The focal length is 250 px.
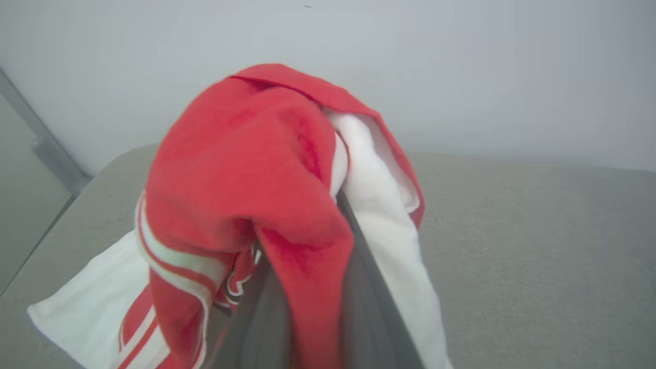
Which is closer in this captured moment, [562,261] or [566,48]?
[562,261]

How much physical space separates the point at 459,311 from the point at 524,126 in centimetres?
48.3

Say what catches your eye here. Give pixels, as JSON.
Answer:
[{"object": "garment", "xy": [246, 169]}]

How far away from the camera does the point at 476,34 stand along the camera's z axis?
0.406 meters

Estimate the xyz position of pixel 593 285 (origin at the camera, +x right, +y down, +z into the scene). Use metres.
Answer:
(0.300, 0.121, 0.259)

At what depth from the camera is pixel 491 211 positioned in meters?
0.324

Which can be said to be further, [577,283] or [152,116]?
[152,116]

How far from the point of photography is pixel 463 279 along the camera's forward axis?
255mm

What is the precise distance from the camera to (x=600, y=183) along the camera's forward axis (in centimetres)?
40.2

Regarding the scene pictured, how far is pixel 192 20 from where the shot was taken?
1.356 ft

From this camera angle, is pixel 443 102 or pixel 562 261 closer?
pixel 562 261

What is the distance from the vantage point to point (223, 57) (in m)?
0.455

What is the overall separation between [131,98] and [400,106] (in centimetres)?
56.6

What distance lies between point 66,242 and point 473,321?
0.429 metres

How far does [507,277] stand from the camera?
0.260m

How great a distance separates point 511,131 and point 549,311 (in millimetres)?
422

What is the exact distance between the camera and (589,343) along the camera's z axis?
21.8 cm

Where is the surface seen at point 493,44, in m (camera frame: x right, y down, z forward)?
(0.288, -0.227, 0.416)
